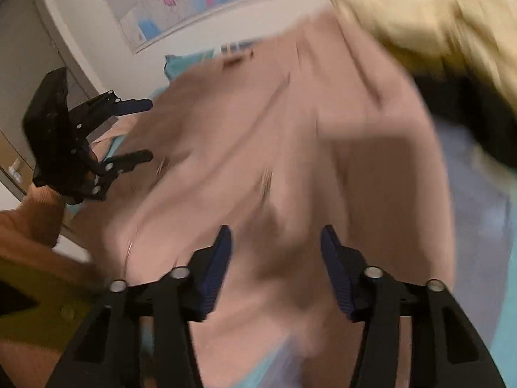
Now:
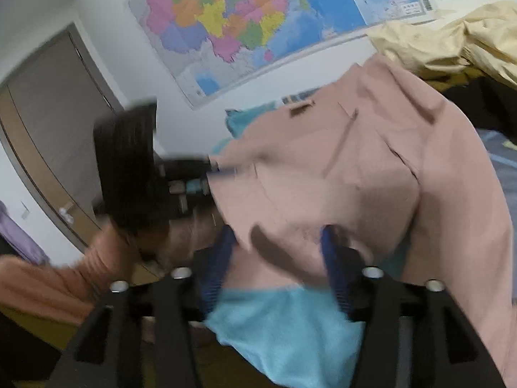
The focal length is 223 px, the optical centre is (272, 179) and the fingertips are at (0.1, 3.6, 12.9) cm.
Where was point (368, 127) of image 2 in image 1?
[300, 92]
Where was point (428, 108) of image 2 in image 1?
[375, 80]
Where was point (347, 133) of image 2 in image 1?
[275, 97]
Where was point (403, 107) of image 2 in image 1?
[347, 73]
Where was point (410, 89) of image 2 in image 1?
[359, 53]
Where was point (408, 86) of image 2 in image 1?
[358, 49]
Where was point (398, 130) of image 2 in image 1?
[332, 100]
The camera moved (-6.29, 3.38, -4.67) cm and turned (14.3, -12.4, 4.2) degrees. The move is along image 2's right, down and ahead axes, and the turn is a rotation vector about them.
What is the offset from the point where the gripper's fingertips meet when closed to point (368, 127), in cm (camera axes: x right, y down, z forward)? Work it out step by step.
In image 1: (300, 92)
Lens distortion: too large to triangulate
Estimated depth ≈ 28.9 cm
Right of the camera ≈ 13.6 cm
Down from the camera ≈ -7.4 cm
From the fingertips = (right, down, depth) - fingertips = (13.6, -7.4, 28.9) - (0.1, 3.6, 12.9) = (13.5, -11.0, 16.0) cm
If I closed now, would that point be between the fingertips? no
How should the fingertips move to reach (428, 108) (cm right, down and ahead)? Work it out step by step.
In image 1: (375, 80)
Lens distortion: too large to triangulate
Estimated depth ≈ 20.2 cm
Right of the camera ≈ 18.1 cm
Down from the camera ≈ -8.2 cm
From the fingertips = (right, down, depth) - fingertips = (18.1, -8.2, 20.2) - (0.1, 3.6, 12.9) = (18.0, -11.8, 7.3) cm
If I closed now, would that point be between the fingertips? no
